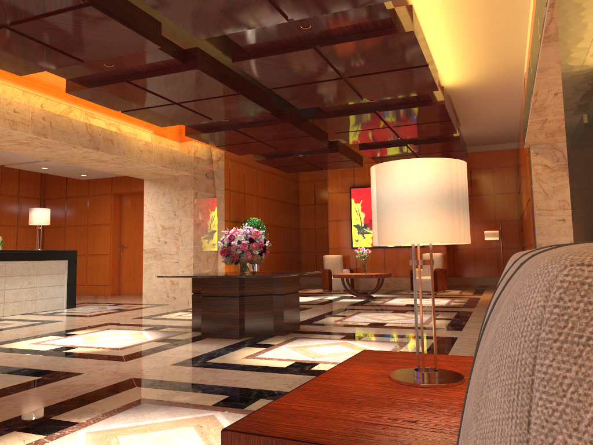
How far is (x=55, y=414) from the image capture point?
322 cm

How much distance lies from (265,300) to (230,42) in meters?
3.92

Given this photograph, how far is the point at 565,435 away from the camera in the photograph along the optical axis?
22 cm

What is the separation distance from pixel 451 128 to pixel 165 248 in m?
6.43

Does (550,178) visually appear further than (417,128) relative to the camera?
No

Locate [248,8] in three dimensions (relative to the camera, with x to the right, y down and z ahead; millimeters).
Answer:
(-449, -1819, 4825)

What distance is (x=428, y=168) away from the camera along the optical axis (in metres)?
1.67

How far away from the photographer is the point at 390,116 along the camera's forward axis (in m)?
8.68

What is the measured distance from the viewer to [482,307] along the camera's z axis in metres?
8.97

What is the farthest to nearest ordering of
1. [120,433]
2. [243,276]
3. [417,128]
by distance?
[417,128], [243,276], [120,433]

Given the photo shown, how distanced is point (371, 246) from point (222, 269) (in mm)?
4392

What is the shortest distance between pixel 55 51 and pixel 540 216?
295 inches

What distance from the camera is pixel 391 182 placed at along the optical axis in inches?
67.4

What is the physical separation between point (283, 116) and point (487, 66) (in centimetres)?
367

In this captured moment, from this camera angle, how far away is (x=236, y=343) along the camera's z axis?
5.70 m

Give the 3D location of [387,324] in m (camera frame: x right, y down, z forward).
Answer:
(1.25, 1.69, 7.10)

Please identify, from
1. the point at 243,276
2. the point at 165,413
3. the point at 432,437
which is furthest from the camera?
the point at 243,276

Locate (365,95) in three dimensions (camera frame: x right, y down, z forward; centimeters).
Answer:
(101, -156, 752)

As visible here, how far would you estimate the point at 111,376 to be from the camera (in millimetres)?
4206

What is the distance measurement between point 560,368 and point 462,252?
1601 cm

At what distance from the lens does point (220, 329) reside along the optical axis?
609cm

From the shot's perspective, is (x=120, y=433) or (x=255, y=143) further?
(x=255, y=143)

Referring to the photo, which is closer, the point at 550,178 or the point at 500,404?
the point at 500,404
